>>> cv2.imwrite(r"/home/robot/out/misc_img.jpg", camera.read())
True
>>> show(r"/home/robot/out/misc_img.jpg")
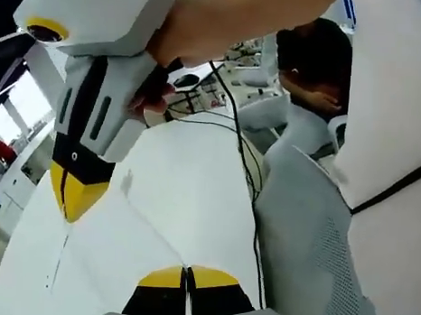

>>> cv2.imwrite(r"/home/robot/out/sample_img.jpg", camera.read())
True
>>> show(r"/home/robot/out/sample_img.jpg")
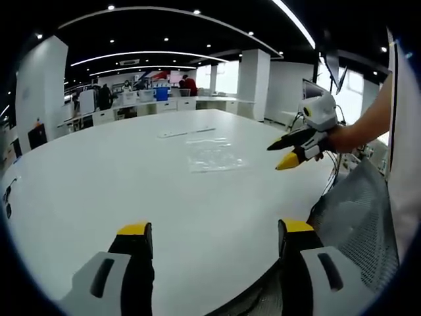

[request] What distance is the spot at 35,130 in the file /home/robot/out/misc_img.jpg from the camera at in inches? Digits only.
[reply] 131.3
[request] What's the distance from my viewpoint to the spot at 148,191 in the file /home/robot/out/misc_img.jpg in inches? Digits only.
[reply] 20.5
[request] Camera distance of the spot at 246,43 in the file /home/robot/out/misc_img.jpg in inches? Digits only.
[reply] 126.3
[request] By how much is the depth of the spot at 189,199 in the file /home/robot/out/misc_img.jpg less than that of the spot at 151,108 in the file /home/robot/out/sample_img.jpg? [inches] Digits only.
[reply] 77.4
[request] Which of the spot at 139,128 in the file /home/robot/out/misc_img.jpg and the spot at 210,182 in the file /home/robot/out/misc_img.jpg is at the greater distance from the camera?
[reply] spot at 210,182 in the file /home/robot/out/misc_img.jpg
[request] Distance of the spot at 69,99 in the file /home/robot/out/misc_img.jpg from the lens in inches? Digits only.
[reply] 4.2
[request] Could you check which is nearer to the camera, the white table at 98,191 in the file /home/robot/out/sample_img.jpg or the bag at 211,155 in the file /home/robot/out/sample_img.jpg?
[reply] white table
